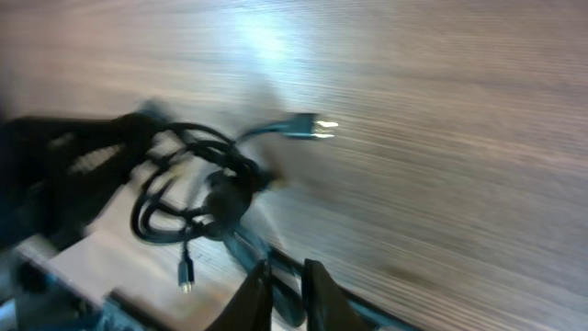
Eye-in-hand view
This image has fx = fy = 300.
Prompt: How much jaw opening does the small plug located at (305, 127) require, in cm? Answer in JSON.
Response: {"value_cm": 2.5}

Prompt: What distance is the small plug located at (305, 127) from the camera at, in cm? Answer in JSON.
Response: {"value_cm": 29.0}

